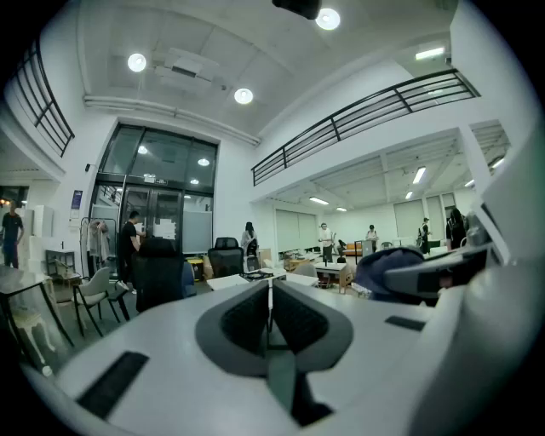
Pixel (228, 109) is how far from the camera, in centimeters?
322.5
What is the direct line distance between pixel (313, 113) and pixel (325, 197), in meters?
3.014
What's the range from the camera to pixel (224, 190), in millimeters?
3822
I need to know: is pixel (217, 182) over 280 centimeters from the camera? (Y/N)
Y
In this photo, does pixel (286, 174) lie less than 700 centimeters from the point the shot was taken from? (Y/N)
Y
